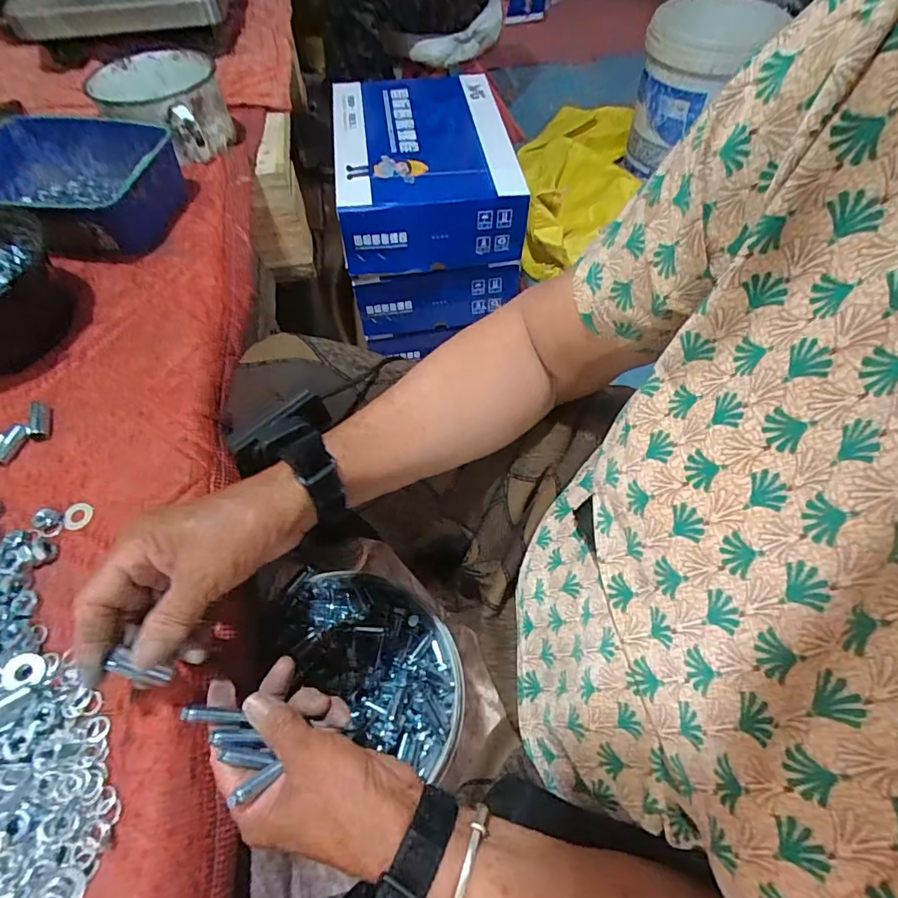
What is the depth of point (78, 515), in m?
0.368
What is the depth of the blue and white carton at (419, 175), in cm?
87.1
